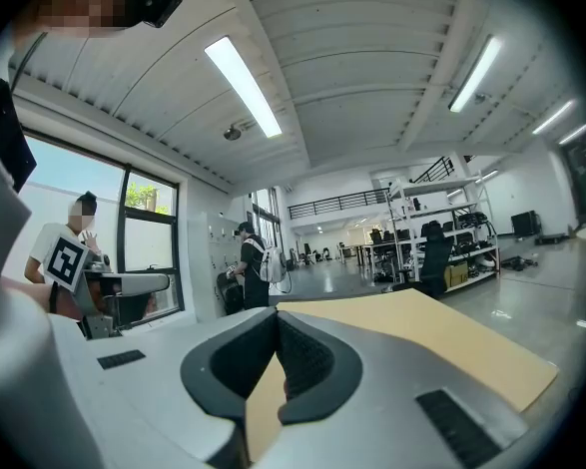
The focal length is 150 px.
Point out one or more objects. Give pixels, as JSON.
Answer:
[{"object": "table", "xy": [433, 331]}]

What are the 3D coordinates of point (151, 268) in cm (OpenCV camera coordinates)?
(-197.6, 48.1, 158.3)

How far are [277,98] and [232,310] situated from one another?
2805mm

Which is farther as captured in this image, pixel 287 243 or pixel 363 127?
pixel 287 243

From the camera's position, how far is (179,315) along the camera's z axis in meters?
1.672

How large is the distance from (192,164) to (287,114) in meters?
1.712

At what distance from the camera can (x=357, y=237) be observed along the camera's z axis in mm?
5246

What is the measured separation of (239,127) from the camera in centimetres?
168.7

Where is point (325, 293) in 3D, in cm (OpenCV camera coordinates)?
(61.3, 108.6, 265.1)

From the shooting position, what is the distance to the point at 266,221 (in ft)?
15.893

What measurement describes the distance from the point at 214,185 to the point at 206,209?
528mm

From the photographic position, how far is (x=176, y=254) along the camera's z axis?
198.0 cm

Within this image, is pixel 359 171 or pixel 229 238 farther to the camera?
pixel 359 171

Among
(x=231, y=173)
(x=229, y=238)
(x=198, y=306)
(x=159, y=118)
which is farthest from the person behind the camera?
(x=231, y=173)

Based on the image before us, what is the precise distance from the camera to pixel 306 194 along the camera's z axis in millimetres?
5245

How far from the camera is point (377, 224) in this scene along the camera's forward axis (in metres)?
5.296

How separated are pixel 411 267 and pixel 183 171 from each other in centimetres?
393.8

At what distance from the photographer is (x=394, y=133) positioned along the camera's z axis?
209.7 centimetres
